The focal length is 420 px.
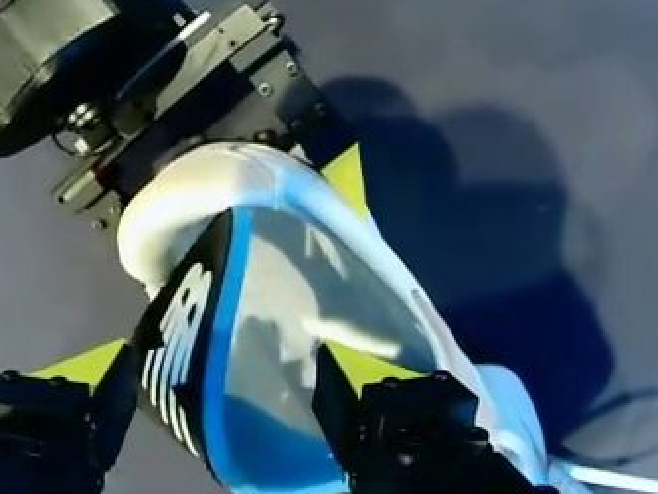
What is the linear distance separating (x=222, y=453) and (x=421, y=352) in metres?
0.067

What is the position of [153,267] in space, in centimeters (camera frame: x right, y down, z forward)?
(-5.4, 0.7, 12.1)

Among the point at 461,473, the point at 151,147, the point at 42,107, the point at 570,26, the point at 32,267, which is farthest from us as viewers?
the point at 32,267

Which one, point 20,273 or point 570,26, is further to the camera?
point 20,273

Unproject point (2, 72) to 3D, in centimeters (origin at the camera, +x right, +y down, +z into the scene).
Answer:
(-8.4, -4.5, 7.8)

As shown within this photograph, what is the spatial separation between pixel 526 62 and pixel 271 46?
0.148 m

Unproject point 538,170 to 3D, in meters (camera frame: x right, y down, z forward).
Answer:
(0.118, -0.036, 0.208)

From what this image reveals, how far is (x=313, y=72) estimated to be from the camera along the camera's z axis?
0.695ft

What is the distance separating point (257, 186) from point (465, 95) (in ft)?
0.471

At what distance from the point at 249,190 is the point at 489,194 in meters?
0.146

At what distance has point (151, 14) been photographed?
0.117m

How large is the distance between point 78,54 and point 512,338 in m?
0.243

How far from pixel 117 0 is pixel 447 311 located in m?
0.209

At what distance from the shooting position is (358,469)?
0.283ft

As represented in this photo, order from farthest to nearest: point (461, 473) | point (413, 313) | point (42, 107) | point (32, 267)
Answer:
point (32, 267)
point (413, 313)
point (42, 107)
point (461, 473)

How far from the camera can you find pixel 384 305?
136 mm

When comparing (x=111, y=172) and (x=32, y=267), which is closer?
(x=111, y=172)

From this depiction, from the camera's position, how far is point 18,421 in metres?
0.062

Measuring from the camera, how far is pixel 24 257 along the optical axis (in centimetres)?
24.6

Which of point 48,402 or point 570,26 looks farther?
point 570,26

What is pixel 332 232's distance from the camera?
0.133 meters

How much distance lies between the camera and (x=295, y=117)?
0.163 metres

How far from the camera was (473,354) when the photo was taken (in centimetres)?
22.5
